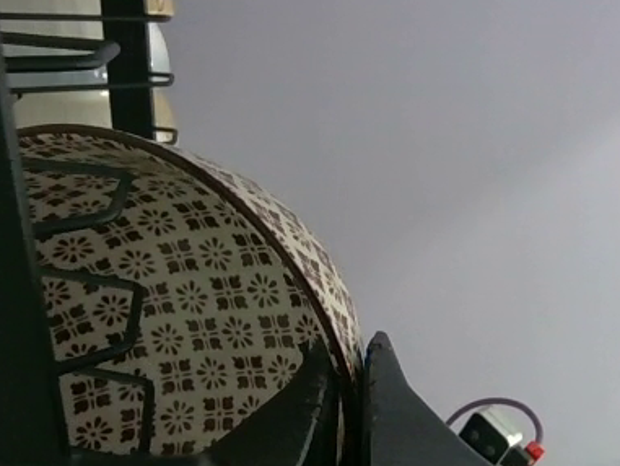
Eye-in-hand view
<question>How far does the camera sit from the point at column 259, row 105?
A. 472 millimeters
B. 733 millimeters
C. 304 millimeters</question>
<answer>B</answer>
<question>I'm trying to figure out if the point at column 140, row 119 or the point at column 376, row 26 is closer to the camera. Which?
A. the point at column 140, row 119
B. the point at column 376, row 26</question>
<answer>A</answer>
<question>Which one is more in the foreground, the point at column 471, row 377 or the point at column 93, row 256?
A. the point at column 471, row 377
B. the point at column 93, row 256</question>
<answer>B</answer>
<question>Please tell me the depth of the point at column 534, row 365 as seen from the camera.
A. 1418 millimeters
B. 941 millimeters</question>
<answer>B</answer>
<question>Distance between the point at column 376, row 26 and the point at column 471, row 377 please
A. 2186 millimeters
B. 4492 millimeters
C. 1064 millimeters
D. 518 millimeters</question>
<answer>D</answer>
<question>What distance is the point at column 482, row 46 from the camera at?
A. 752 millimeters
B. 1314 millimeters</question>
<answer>A</answer>
